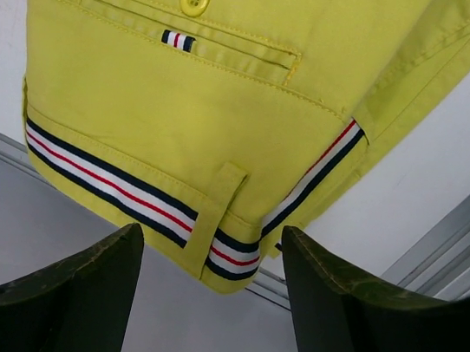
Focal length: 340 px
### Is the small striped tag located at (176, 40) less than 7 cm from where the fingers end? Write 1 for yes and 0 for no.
0

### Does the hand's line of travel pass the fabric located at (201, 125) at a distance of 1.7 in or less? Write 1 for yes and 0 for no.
1

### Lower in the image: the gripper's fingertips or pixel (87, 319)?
pixel (87, 319)

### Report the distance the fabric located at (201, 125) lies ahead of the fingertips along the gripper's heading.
45 mm

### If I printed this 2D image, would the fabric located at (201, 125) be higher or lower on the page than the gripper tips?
higher

